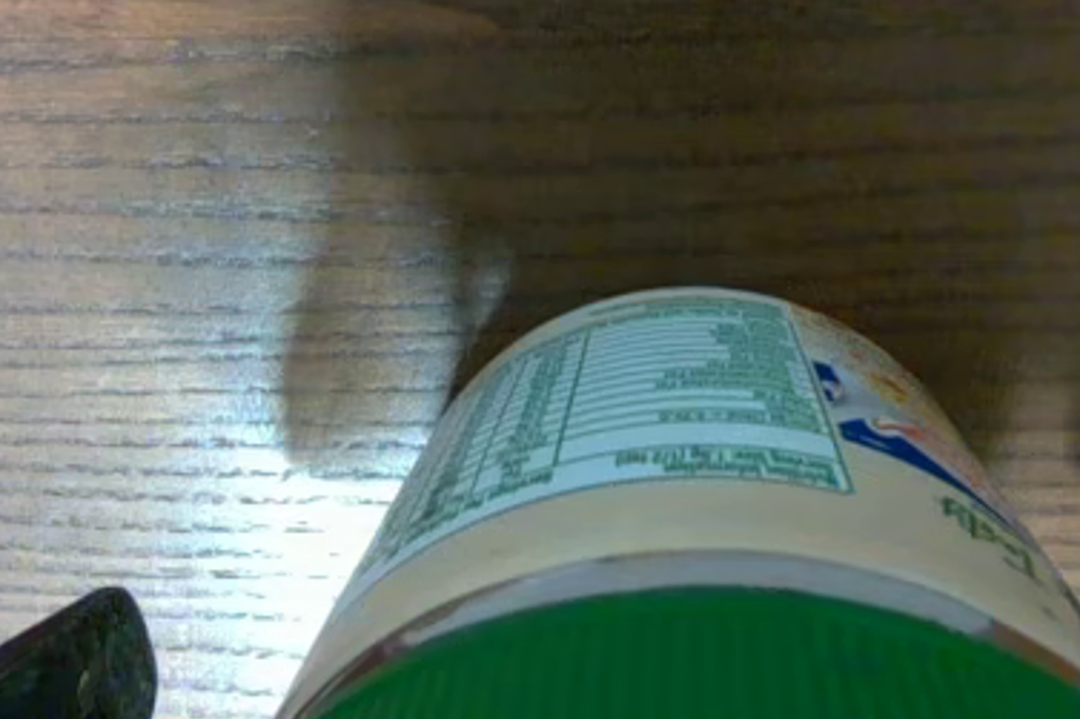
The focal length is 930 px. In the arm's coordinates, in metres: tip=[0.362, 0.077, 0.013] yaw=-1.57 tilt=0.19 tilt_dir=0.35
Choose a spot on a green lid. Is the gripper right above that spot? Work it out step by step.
Green lid: at (703, 706)
Spot straight below the gripper: (609, 538)
Error right in the image ≈ 0.009 m
Error up in the image ≈ 0.023 m, ignoring height (the point only appears below the landing spot because of the viewpoint)
Image right, in the arm's axes = (cos(yaw), sin(yaw)) = (cos(-1.57), sin(-1.57)) = (0.001, -1.000)
Image up, in the arm's axes = (-sin(yaw), cos(yaw)) = (1.000, 0.001)
Move = error right * image right + error up * image up = 0.009 * (0.001, -1.000) + 0.023 * (1.000, 0.001) = (0.023, -0.009) m
New position = tip + move = (0.362, 0.077) + (0.023, -0.009) = (0.385, 0.068) m
Distance to move = sqrt(0.023^2 + (-0.009)^2) = 0.025 m
Lined up (within 0.02 m)? 0.025 >= 0.02, so no
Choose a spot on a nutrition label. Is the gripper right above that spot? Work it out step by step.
Nutrition label: at (666, 391)
Spot straight below the gripper: (609, 538)
Error right in the image ≈ 0.007 m
Error up in the image ≈ 0.030 m
Image right, in the arm's axes = (cos(yaw), sin(yaw)) = (cos(-1.57), sin(-1.57)) = (0.001, -1.000)
Image up, in the arm's axes = (-sin(yaw), cos(yaw)) = (1.000, 0.001)
Move = error right * image right + error up * image up = 0.007 * (0.001, -1.000) + 0.030 * (1.000, 0.001) = (0.030, -0.007) m
New position = tip + move = (0.362, 0.077) + (0.030, -0.007) = (0.392, 0.070) m
Distance to move = sqrt(0.030^2 + (-0.007)^2) = 0.031 m
Lined up (within 0.02 m)? 0.031 >= 0.02, so no
